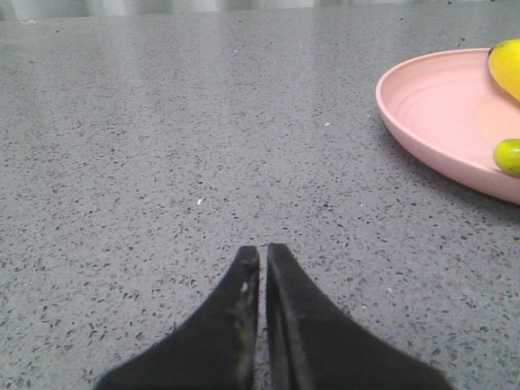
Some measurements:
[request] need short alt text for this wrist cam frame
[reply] Dark gripper over a speckled grey countertop
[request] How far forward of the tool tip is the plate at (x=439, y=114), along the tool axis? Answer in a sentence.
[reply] It's 7.4 inches.
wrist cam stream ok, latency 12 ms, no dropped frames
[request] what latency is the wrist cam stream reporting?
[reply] 12 ms
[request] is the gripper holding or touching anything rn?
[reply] no, nothing visible
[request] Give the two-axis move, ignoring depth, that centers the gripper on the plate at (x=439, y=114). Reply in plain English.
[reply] 5.1 inches right and 0.6 inches up to line up with the plate at (x=439, y=114).
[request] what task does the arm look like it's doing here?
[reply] unclear, maybe a tabletop pick or place
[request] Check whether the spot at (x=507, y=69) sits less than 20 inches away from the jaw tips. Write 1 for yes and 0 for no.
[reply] 1
